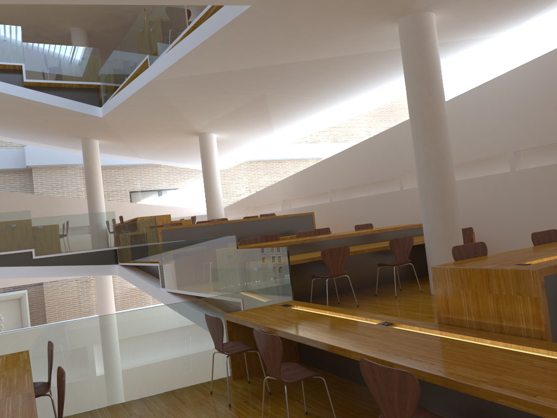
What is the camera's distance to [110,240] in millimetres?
10296

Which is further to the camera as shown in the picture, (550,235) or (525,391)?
(550,235)

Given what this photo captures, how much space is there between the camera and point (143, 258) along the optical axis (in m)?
8.87

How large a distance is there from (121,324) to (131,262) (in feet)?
18.8

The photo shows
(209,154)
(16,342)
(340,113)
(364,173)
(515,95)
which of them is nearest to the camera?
(16,342)

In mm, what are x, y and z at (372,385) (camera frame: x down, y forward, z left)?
(831, 2272, -442)

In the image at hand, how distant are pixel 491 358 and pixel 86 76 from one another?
1017 centimetres

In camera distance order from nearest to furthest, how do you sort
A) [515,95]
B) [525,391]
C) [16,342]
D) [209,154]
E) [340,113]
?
1. [525,391]
2. [16,342]
3. [515,95]
4. [340,113]
5. [209,154]

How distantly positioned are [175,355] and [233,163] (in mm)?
11189

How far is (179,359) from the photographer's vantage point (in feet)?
14.4

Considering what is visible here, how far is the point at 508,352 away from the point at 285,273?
9.11 ft

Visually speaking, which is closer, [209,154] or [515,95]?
[515,95]

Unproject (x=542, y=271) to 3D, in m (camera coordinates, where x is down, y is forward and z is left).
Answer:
(0.34, 2.61, -1.42)

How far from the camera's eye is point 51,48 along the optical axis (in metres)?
10.1

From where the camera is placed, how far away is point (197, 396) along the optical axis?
4.12 metres

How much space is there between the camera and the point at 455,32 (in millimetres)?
6339

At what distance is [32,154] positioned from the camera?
1397cm

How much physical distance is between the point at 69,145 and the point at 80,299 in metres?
4.50

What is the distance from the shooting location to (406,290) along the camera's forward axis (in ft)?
20.0

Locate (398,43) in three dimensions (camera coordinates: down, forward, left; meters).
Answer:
(-2.28, 6.67, -1.66)

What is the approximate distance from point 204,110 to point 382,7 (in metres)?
5.13

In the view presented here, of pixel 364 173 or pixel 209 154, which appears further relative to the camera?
pixel 209 154

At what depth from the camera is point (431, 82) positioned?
5.52 meters
